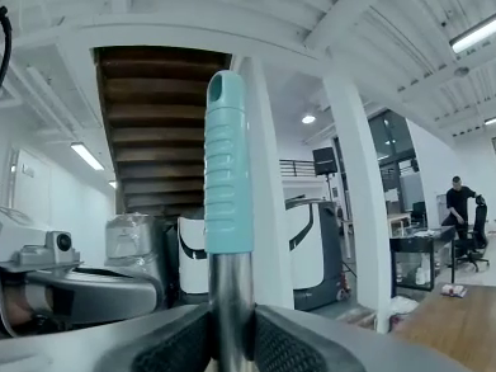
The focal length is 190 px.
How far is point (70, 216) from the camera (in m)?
2.868
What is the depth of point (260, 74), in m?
1.442
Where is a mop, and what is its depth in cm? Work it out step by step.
Position in the image: (223, 184)
Endpoints: (210, 286), (252, 284)
Span in pixels = sqrt((252 - 210)^2 + (286 - 284)^2) = 42 px
Real span: about 2.0 cm
Depth = focal length * real span / span in pixels = 190 * 2.0 / 42 = 9.0 cm
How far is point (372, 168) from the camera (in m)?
1.431
